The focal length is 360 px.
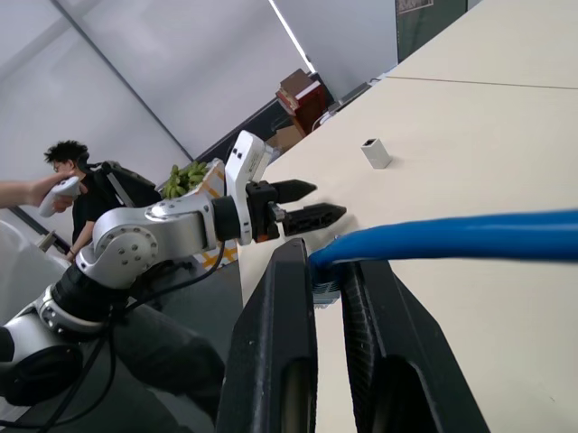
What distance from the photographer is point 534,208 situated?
9.96 inches

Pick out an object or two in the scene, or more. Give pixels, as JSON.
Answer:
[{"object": "person", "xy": [90, 207]}]

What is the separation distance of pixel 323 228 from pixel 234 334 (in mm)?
334

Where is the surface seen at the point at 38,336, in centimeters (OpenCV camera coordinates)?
(-22.6, 10.8, 32.3)

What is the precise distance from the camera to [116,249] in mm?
312

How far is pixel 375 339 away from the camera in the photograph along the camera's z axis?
6.2 centimetres

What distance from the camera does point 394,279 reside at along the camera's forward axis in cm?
7.4

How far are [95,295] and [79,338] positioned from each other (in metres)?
0.050

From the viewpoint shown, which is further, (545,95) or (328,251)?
(545,95)

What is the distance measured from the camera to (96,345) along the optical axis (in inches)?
14.20

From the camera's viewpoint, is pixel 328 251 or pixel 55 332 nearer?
pixel 328 251

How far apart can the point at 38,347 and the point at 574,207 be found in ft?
1.450

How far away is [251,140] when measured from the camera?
0.344 metres

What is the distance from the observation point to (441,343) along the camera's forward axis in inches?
2.46

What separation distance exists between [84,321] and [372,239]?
1.155ft

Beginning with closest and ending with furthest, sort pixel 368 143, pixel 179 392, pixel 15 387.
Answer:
pixel 15 387 → pixel 368 143 → pixel 179 392

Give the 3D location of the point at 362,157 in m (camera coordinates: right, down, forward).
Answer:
(0.103, -0.081, 0.468)

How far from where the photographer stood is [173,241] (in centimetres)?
33.9
